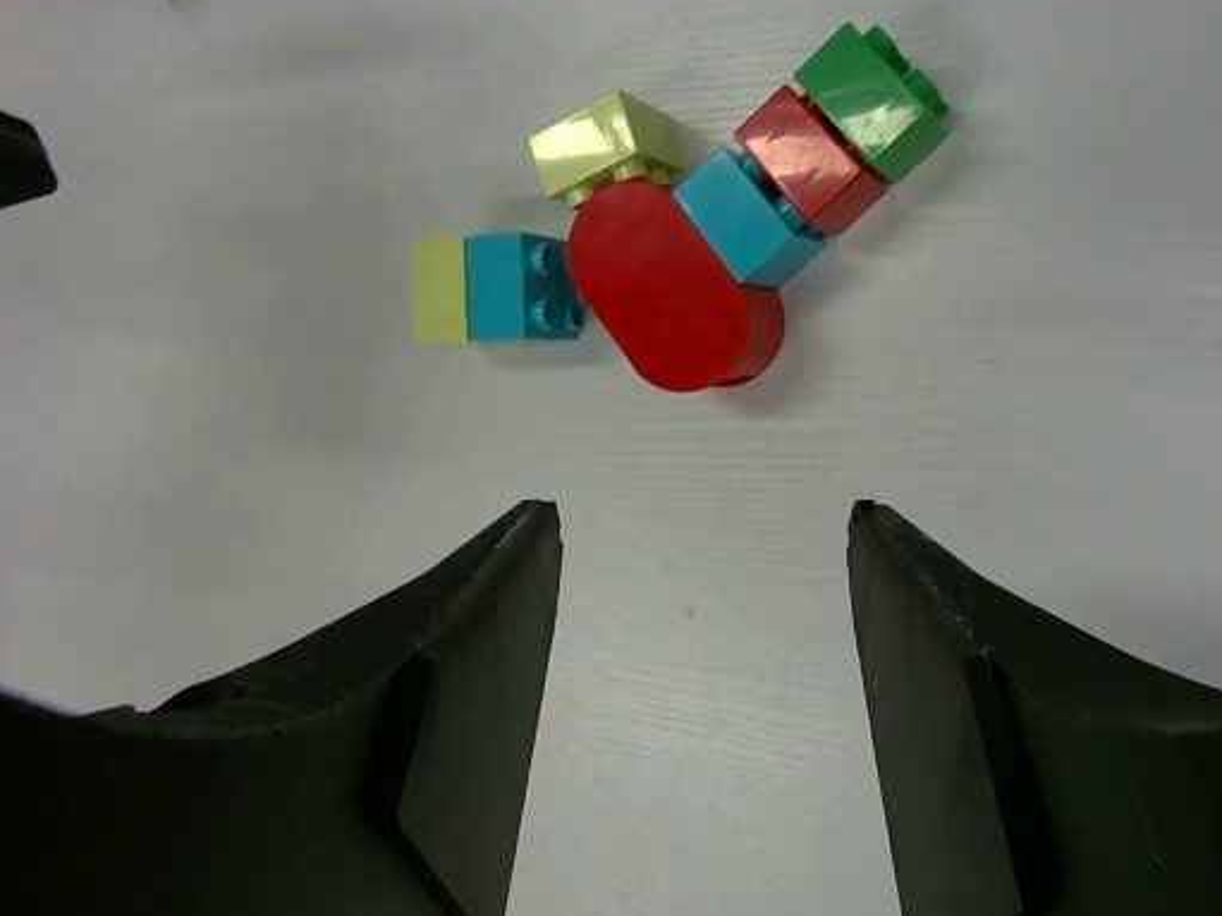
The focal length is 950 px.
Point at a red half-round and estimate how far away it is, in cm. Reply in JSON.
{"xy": [694, 328], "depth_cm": 25.1}
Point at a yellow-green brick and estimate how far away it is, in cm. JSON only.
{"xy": [438, 273], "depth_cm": 28.3}
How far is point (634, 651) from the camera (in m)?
0.298
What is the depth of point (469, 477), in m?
0.319
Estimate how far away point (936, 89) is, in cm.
24.1
